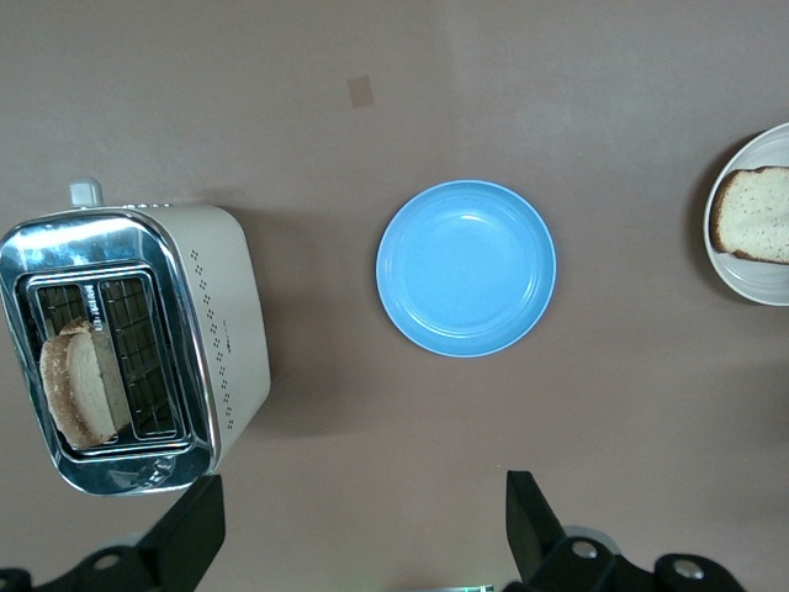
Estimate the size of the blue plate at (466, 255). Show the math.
Real span: about 19.9 cm
Edge pixels: (376, 268), (555, 268)
Span in pixels = 555 - 376 = 179 px
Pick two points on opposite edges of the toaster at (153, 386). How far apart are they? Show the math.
Real span: about 24.5 cm
Edge pixels: (108, 206), (178, 487)
Span in pixels = sqrt((178 - 108)^2 + (487 - 206)^2) = 290 px
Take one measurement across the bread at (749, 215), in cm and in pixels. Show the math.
Real span: about 9.6 cm
Edge pixels: (749, 170), (749, 259)
Span in pixels = 259 - 170 = 89 px
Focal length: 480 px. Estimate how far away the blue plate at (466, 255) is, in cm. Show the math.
Distance from the camera = focal length * real span / span in pixels = 480 * 19.9 / 179 = 53.4 cm
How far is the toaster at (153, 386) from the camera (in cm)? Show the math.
Distance from the camera = focal length * real span / span in pixels = 480 * 24.5 / 290 = 40.6 cm
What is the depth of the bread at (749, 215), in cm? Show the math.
Distance from the camera = focal length * real span / span in pixels = 480 * 9.6 / 89 = 51.8 cm
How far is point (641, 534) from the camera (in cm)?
62.0
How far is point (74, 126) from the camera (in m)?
0.528
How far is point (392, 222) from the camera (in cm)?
52.5
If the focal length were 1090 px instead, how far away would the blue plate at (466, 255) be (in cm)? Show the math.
Distance from the camera = focal length * real span / span in pixels = 1090 * 19.9 / 179 = 121.2 cm
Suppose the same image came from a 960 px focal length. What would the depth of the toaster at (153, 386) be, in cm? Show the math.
Distance from the camera = focal length * real span / span in pixels = 960 * 24.5 / 290 = 81.1 cm
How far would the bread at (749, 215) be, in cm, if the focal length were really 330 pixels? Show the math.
Distance from the camera = focal length * real span / span in pixels = 330 * 9.6 / 89 = 35.6 cm
